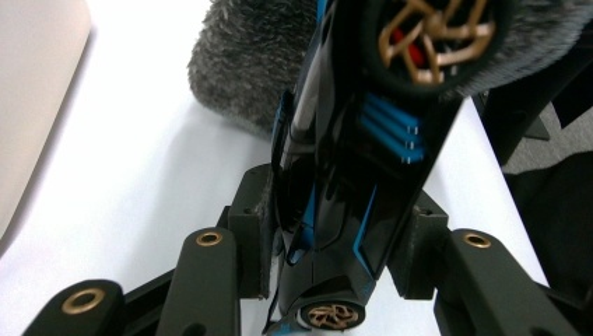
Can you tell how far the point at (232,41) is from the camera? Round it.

6 inches

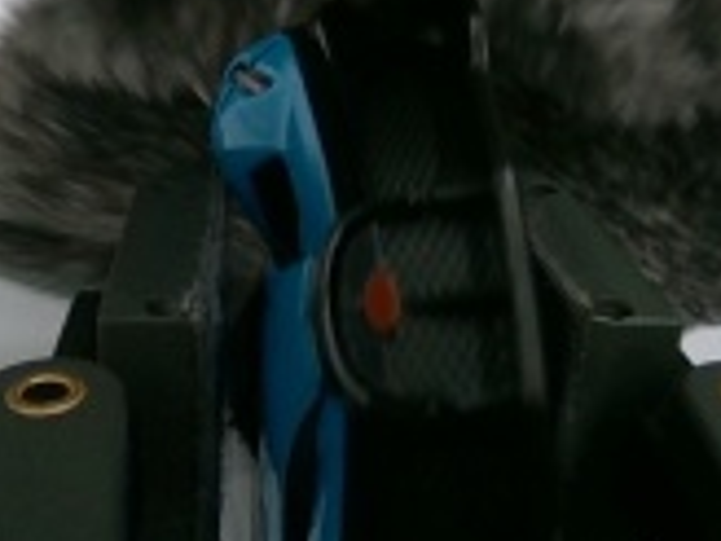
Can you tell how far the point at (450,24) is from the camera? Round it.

4 inches

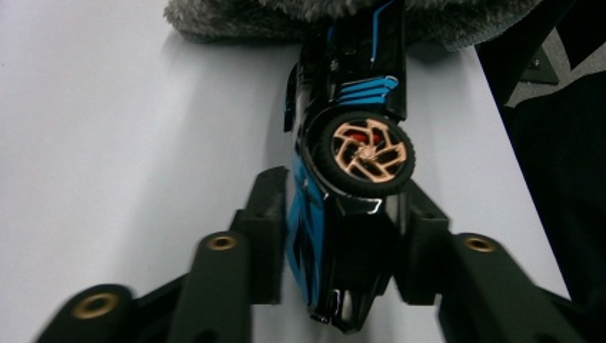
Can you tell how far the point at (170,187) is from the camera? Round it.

5 inches

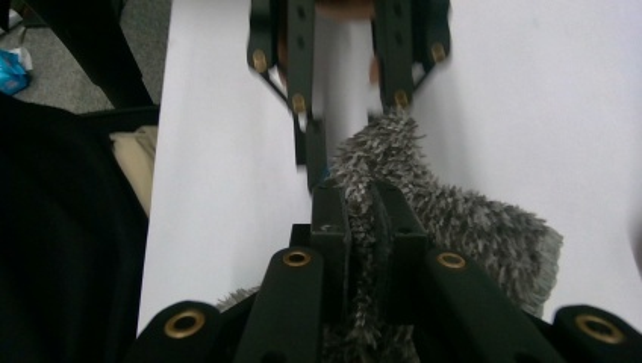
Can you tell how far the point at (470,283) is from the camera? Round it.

2 inches

